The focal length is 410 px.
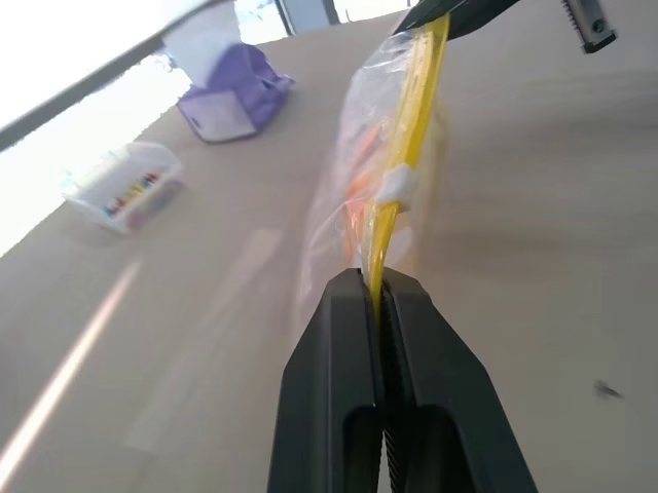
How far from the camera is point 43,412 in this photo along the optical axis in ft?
0.913

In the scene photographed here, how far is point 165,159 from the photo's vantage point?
44.2 centimetres

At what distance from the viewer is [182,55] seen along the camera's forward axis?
424 millimetres

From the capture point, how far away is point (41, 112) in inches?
28.93

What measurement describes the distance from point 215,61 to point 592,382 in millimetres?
450

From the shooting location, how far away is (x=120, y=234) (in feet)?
1.428

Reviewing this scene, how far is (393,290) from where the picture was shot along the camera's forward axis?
79 millimetres

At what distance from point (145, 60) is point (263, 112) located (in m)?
0.602

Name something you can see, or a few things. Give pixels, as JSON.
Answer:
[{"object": "orange snack", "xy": [357, 198]}]

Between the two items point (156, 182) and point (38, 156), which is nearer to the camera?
point (156, 182)

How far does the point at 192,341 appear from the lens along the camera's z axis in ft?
0.893

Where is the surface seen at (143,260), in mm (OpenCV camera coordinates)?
(-173, 10, 377)

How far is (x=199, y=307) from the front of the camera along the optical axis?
295 millimetres

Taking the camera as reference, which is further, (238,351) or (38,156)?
(38,156)

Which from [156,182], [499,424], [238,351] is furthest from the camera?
[156,182]

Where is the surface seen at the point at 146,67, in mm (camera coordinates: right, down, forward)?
(-413, -416, 908)

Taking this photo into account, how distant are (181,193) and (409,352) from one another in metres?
0.433
